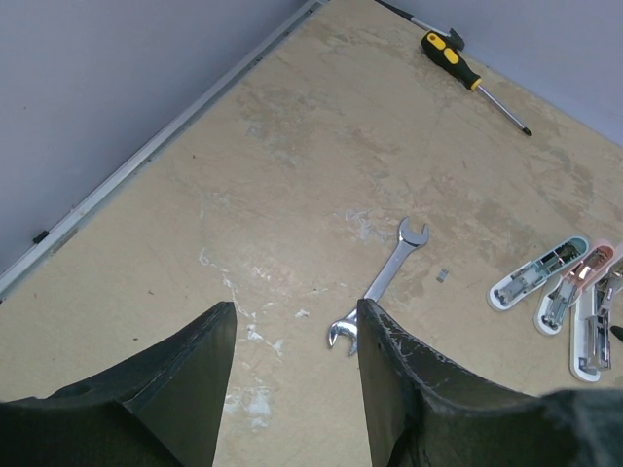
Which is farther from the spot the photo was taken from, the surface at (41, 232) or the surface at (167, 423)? the surface at (41, 232)
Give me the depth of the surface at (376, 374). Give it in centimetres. roughly 10.0cm
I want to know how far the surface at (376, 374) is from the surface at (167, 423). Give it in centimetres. roughly 4.8cm
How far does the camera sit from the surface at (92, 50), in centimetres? roughly 35.4cm
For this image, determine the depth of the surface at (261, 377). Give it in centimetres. roughly 36.5cm
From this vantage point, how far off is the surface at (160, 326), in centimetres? roughly 36.9cm
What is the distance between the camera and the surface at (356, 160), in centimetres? roughly 48.6cm
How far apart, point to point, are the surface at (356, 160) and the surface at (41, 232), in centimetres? roughly 33.9cm
